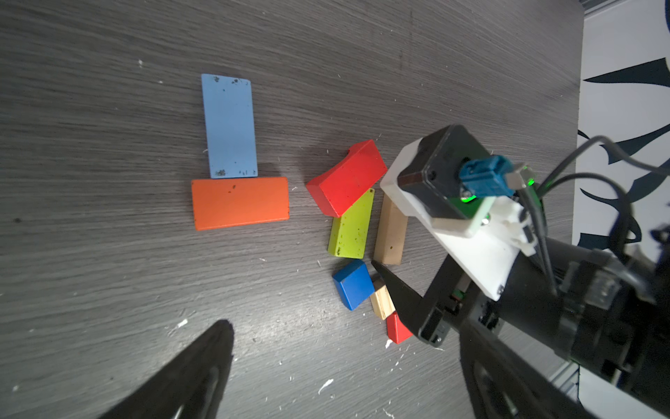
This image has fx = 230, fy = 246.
For the table at column 108, row 108 versus the wood blocks at column 350, row 232, closer to the camera is the table.
For the spot at column 485, row 189 versus the spot at column 250, row 397, closer to the camera is the spot at column 485, row 189.
For the spot at column 287, row 149 versus the spot at column 541, row 112, closer to the camera is the spot at column 287, row 149.
For the spot at column 193, row 130 versus the spot at column 399, row 123, closer to the camera is the spot at column 193, row 130.
